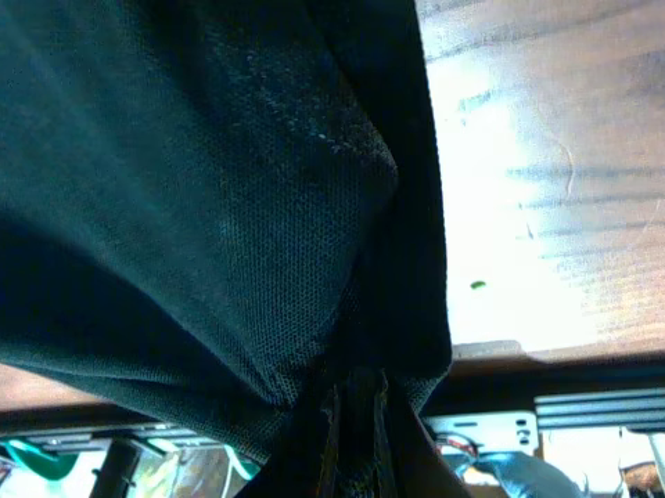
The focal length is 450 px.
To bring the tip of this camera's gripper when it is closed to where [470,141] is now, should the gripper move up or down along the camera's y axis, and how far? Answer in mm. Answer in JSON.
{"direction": "up", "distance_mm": 75}

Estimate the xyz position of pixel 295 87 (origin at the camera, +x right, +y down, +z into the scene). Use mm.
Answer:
(-10, -43, 119)

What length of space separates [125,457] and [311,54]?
41.5cm

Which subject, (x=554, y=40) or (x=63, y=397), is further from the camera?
(x=63, y=397)

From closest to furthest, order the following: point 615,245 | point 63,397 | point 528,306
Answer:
point 615,245 < point 528,306 < point 63,397

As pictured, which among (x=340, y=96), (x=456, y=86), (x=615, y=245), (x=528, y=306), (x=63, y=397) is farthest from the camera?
(x=63, y=397)

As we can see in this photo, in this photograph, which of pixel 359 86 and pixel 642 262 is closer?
pixel 359 86

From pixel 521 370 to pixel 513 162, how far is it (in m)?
0.17

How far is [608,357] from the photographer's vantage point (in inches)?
10.52

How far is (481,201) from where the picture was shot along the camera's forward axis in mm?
187

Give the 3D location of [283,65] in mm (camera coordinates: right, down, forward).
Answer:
(-13, -49, 120)

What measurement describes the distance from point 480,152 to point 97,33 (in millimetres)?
133

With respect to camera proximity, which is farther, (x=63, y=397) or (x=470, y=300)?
(x=63, y=397)

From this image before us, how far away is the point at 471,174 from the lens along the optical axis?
0.18 m

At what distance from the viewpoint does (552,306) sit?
236 mm

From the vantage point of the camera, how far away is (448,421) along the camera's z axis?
0.956ft

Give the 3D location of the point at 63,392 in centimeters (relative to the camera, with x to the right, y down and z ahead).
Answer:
(-22.7, 12.1, 38.9)

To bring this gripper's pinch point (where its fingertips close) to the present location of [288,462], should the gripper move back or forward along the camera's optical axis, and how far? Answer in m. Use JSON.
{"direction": "back", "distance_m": 0.034}

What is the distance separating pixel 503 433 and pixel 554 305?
119 mm

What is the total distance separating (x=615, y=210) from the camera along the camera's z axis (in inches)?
7.20

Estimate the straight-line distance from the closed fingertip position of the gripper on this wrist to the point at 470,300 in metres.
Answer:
0.16

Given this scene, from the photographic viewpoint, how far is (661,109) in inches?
5.83

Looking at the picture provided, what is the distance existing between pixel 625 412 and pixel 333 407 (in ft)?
0.94

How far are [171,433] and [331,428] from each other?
0.37 metres

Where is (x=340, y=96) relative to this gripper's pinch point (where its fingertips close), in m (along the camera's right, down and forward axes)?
(-0.003, -0.074, 0.023)

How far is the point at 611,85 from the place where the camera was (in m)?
0.14

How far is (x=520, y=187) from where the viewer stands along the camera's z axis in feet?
0.59
